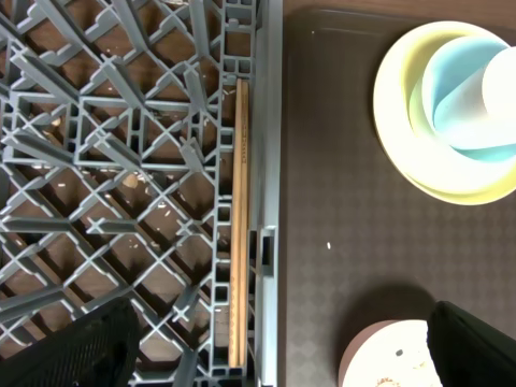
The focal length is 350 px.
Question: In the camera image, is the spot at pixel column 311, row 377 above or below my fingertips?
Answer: Below

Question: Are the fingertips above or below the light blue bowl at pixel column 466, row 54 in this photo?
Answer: Below

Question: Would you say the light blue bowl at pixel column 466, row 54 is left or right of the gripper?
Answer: right

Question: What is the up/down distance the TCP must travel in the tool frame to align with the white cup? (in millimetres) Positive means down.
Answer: -14

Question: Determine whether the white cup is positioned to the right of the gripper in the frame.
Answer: Yes

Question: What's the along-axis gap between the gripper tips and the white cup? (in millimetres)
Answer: 197

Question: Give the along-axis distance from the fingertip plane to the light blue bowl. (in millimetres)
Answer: 271

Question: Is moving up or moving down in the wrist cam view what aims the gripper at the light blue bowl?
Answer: up

